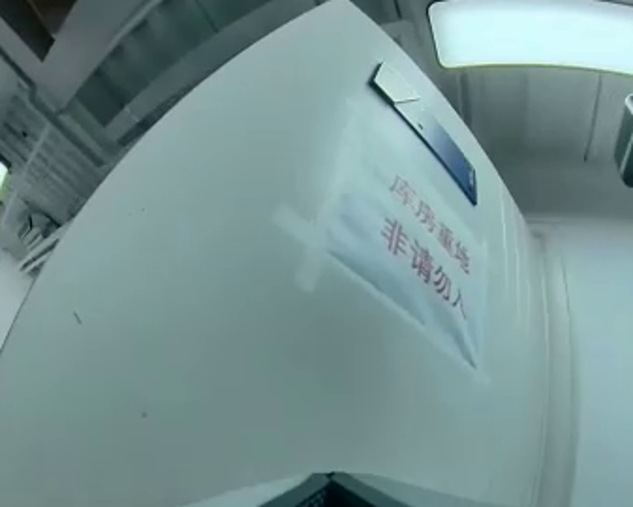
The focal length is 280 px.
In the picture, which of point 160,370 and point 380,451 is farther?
point 380,451

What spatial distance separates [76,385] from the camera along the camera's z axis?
110mm

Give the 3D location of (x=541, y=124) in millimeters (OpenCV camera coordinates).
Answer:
(917, -600, 1030)

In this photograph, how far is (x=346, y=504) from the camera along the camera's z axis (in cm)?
7.2

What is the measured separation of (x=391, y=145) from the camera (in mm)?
380

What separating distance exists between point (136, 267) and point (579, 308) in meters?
1.013

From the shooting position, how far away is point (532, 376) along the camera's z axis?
50.2 cm

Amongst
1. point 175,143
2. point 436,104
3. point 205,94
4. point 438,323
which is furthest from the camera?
point 436,104

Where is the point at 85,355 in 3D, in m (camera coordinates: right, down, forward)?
(-0.124, 0.046, 0.119)

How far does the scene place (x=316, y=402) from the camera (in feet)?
0.612

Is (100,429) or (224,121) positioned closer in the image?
(100,429)

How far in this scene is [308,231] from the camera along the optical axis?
0.794 feet

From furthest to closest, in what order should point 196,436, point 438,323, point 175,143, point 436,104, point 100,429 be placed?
point 436,104
point 438,323
point 175,143
point 196,436
point 100,429

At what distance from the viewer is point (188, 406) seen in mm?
139

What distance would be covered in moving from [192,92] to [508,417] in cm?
61.2

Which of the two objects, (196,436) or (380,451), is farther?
(380,451)

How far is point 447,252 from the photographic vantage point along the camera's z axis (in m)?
0.379

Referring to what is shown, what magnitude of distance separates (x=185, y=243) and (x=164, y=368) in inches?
3.16

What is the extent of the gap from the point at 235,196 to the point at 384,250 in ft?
0.511

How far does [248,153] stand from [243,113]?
0.144ft

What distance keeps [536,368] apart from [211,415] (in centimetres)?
72.2

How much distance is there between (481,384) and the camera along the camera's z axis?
0.343 metres

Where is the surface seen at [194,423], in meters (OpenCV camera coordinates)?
(-0.073, 0.095, 0.136)
